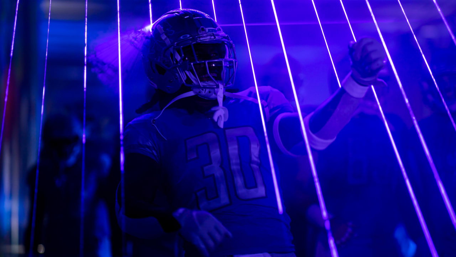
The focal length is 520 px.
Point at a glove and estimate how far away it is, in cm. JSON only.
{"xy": [201, 229], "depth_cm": 154.8}
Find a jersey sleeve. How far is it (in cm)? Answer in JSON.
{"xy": [141, 141], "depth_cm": 170.1}
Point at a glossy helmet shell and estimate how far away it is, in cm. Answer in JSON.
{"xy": [179, 60], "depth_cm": 177.7}
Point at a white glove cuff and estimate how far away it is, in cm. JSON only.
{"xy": [353, 87], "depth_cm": 163.8}
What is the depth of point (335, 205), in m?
2.187
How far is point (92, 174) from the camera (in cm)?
221.2
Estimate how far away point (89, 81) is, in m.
2.398
